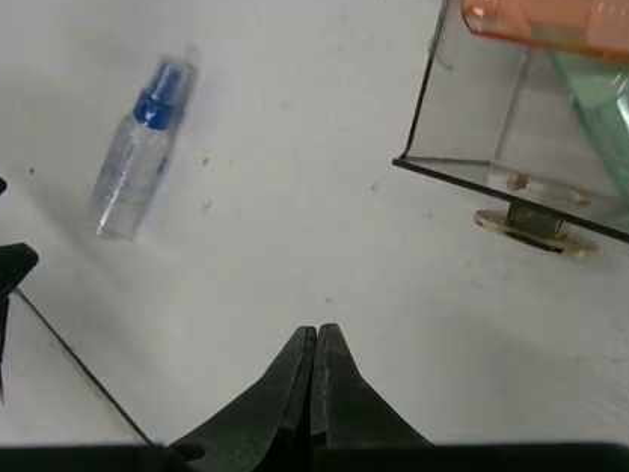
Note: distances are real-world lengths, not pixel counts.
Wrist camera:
[request] Can you measure the spot at 578,124 to the spot at 566,343?
[reply] 8.2 centimeters
[request] Can you measure the spot at 82,324 to the spot at 596,338?
[reply] 40.1 centimeters
[request] Can you measure the spot at 257,263 to the spot at 89,85?
[reply] 22.1 centimeters
